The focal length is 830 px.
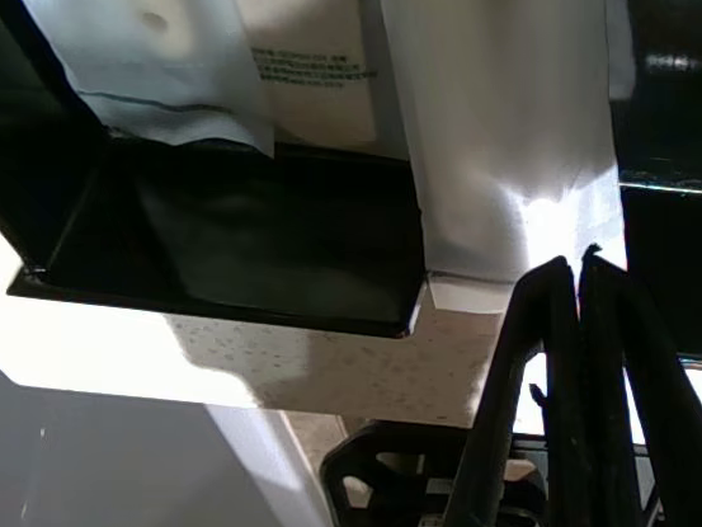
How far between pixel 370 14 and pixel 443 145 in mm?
33

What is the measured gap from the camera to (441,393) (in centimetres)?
28.6

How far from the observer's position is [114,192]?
197 millimetres

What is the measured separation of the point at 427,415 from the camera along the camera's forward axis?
0.30 meters

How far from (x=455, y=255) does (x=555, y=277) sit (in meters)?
0.04

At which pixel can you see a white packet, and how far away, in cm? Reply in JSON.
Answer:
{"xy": [495, 89], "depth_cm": 12.4}

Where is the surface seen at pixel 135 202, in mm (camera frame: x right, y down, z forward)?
(-46, -13, 195)

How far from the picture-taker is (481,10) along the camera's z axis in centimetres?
11.7

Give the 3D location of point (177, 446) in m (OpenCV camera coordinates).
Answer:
(-0.187, 0.204, 0.954)

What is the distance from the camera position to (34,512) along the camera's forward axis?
1.21 metres

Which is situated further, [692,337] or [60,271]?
[60,271]

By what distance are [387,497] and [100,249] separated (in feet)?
0.92

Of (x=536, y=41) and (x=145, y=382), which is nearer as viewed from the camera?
(x=536, y=41)

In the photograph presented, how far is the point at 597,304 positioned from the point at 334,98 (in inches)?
3.07

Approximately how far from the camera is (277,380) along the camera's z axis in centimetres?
30.3

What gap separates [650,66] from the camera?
15.3 centimetres

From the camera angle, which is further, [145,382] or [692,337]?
[145,382]

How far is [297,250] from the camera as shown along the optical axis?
7.19 inches
